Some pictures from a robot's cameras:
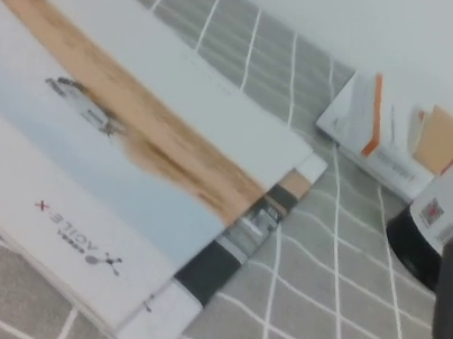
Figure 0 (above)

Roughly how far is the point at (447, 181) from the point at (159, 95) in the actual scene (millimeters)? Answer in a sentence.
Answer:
As the crow flies, the point at (447, 181) to the point at (159, 95) is 213 mm.
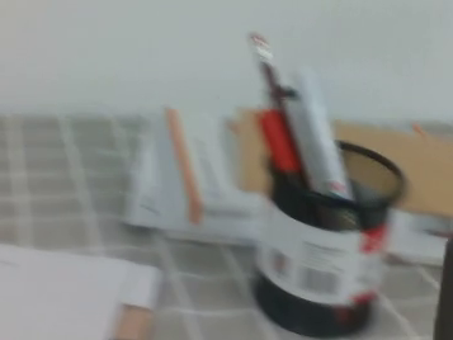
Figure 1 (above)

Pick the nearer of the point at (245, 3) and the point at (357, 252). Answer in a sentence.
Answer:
Between the point at (245, 3) and the point at (357, 252), the one more in the foreground is the point at (357, 252).
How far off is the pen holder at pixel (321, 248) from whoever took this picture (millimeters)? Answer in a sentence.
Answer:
The distance from the camera to the pen holder at pixel (321, 248) is 473 mm.
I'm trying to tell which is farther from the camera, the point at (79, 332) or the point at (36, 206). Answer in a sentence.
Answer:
Measured from the camera, the farther of the point at (79, 332) and the point at (36, 206) is the point at (36, 206).
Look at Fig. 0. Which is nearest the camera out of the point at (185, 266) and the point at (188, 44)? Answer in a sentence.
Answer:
Between the point at (188, 44) and the point at (185, 266), the nearer to the camera turns out to be the point at (185, 266).
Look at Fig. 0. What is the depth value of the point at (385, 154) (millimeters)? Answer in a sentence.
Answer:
Along the camera's viewing axis, the point at (385, 154) is 600 mm out.
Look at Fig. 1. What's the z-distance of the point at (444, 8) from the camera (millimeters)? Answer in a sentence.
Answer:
From the lens, the point at (444, 8) is about 797 mm away.
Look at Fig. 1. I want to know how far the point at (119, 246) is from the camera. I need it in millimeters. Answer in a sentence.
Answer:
The point at (119, 246) has a depth from the camera of 563 mm.
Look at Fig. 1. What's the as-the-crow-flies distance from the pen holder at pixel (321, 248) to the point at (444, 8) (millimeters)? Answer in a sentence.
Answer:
Measured point to point, the pen holder at pixel (321, 248) and the point at (444, 8) are 424 mm apart.
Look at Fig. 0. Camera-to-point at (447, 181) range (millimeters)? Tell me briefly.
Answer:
The depth at the point at (447, 181) is 485 mm.
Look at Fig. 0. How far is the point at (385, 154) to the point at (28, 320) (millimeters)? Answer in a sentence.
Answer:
In the real scene, the point at (385, 154) and the point at (28, 320) are separated by 395 mm, point to point.
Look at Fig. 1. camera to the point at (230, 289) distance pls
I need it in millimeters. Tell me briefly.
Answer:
The point at (230, 289) sits 532 mm from the camera.
